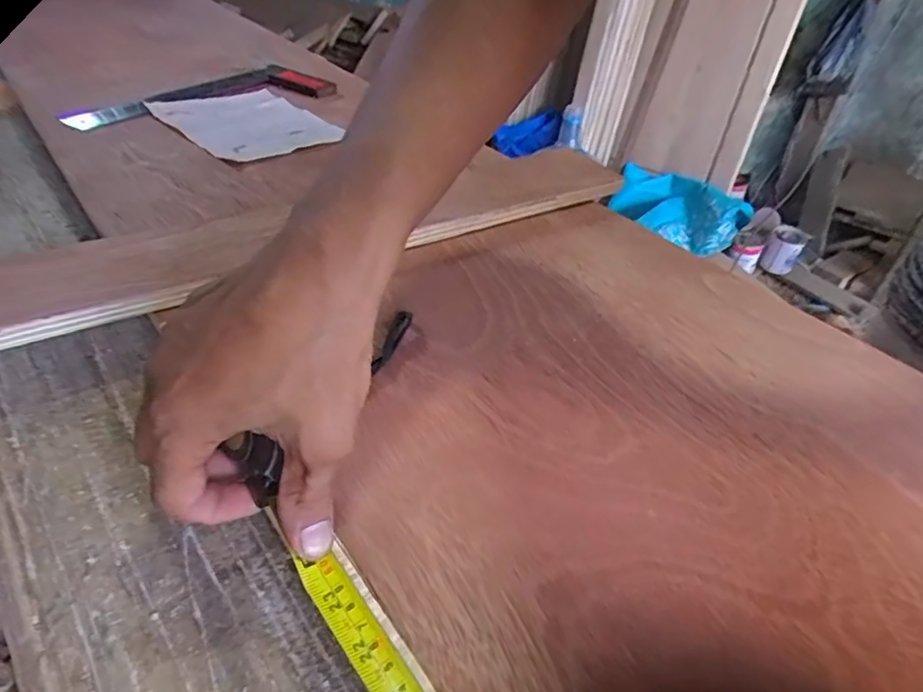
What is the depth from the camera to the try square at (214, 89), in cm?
70.1
